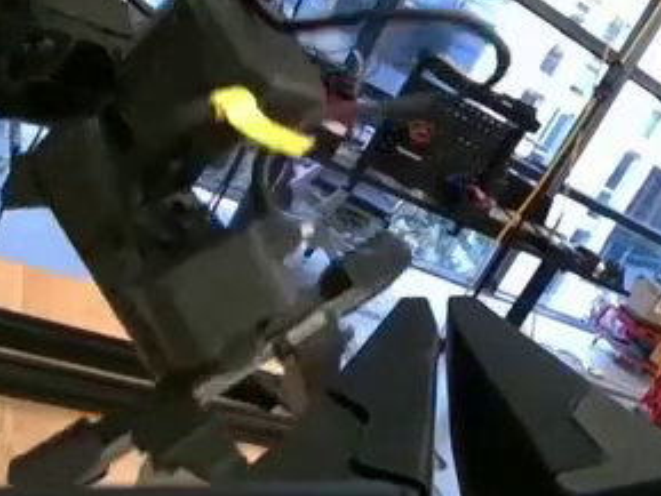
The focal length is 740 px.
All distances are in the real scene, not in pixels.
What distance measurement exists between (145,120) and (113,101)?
0.02 m

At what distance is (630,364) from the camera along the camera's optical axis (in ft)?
15.51

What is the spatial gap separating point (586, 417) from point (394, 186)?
227.1 cm

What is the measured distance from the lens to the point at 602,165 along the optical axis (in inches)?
174.19

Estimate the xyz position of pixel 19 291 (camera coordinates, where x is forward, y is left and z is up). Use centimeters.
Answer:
(62.4, 25.4, -3.4)

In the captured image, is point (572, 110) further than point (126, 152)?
Yes

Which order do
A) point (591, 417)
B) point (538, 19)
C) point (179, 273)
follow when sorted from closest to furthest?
point (591, 417)
point (179, 273)
point (538, 19)

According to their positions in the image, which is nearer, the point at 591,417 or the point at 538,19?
the point at 591,417

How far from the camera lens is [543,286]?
10.710 ft

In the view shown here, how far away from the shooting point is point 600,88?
161.16 inches

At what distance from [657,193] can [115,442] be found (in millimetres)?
4835

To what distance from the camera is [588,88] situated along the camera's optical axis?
13.332ft

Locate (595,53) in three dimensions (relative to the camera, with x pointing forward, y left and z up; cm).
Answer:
(398.4, -147.5, 108.1)

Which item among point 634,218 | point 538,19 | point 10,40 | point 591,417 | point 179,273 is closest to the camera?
point 591,417

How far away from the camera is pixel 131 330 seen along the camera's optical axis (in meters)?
0.30

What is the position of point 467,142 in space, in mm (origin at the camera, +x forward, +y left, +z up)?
(2313, -436, 335)

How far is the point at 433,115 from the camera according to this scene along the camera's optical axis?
2214 mm

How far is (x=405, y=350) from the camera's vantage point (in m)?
0.09

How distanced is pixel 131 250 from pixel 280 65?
0.10 m

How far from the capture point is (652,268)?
4850 mm

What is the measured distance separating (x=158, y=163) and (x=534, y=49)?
392.4 cm

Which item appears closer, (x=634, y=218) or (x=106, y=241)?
(x=106, y=241)

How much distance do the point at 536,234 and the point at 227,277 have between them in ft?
8.45
